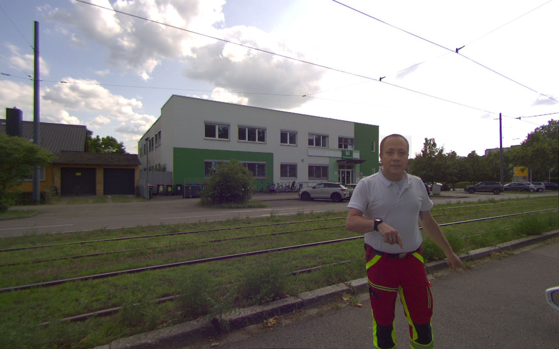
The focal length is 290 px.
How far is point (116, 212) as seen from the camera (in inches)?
552

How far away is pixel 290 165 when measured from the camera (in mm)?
36575

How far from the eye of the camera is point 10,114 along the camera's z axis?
25474 millimetres

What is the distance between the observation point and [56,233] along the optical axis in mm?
7519

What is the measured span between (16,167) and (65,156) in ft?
35.5

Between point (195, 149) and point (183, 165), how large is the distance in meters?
1.98

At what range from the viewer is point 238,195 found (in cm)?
1857

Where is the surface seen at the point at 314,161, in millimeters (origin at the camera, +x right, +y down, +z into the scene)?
(4207, -1887, 36448)

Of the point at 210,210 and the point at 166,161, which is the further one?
the point at 166,161

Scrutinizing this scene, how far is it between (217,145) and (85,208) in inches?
604

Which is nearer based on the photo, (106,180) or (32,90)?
(32,90)

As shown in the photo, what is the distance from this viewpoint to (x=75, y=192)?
77.1ft

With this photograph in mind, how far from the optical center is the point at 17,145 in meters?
13.4

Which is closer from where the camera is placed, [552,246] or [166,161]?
[552,246]

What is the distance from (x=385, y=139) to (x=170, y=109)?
2861cm

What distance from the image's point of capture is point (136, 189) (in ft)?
84.3

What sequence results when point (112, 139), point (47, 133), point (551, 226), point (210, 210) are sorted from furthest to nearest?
1. point (112, 139)
2. point (47, 133)
3. point (210, 210)
4. point (551, 226)

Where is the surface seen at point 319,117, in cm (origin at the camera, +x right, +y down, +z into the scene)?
(486, -730, 3684)

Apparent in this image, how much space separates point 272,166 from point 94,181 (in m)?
17.3

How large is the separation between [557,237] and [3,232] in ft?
48.9

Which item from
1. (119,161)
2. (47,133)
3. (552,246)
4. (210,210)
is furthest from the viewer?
(47,133)

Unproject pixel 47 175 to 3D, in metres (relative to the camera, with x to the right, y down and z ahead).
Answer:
(-20.19, -0.12, 24.67)

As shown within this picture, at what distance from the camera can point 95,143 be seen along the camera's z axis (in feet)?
133
